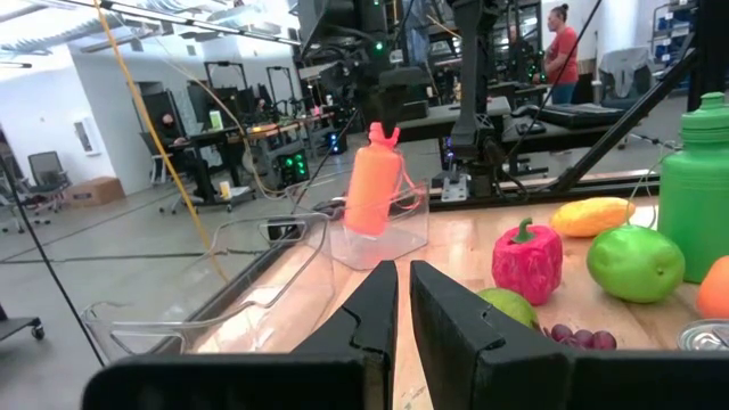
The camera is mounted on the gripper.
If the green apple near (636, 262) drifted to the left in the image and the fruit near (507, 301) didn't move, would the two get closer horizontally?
yes

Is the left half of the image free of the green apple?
yes

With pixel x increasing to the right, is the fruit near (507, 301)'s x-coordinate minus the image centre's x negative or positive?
positive

